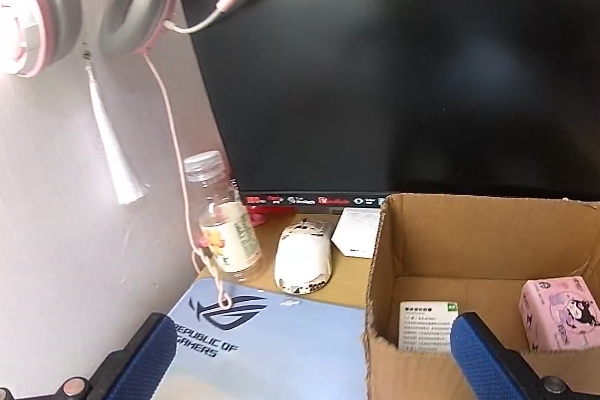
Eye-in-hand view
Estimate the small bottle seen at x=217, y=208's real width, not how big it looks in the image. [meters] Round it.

~0.06 meters

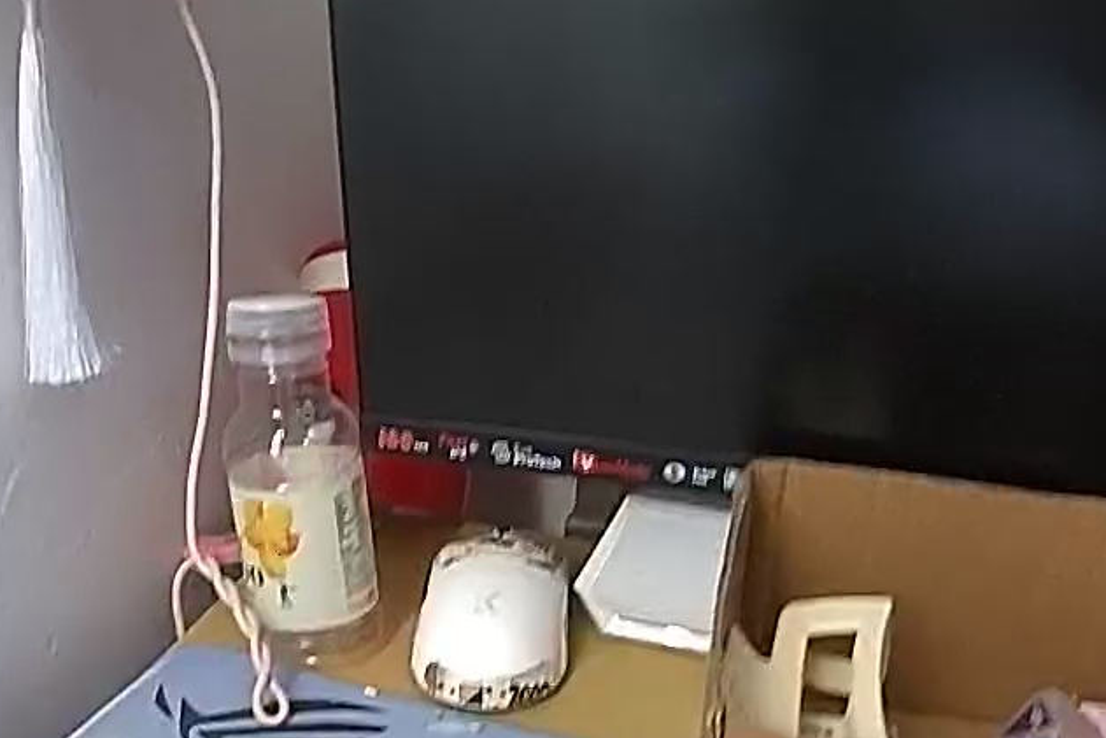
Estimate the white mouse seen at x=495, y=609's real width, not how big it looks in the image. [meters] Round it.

~0.06 meters

